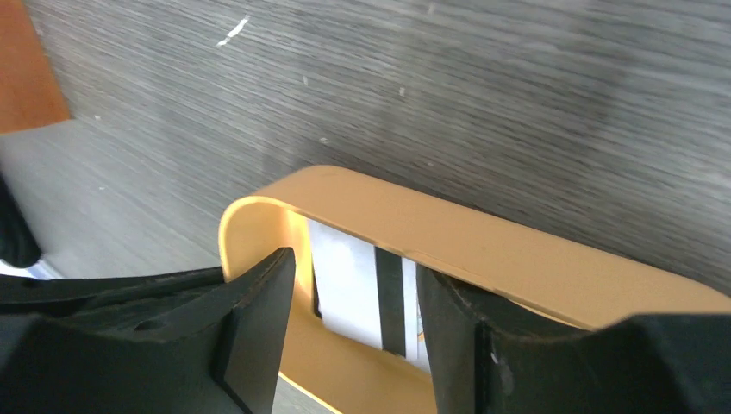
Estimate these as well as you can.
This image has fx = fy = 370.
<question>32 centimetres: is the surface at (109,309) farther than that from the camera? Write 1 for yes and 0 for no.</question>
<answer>0</answer>
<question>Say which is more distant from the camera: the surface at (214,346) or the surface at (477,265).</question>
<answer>surface at (477,265)</answer>
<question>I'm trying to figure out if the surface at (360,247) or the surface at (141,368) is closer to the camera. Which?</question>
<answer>surface at (141,368)</answer>
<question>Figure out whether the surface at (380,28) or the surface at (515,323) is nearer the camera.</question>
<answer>surface at (515,323)</answer>
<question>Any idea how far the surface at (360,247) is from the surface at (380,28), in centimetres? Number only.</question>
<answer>8.4</answer>
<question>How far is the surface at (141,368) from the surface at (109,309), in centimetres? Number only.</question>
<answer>11.1</answer>
